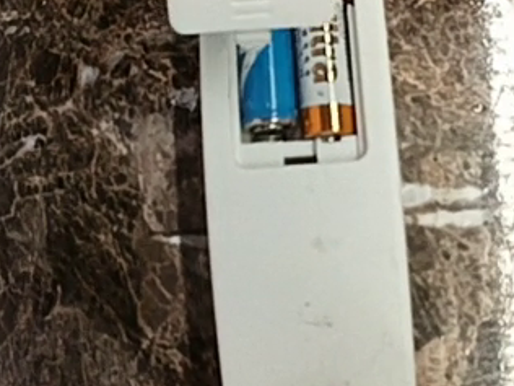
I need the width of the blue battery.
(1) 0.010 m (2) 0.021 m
1
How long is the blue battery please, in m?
0.018 m.
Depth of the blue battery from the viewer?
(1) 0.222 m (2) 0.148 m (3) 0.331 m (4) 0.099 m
4
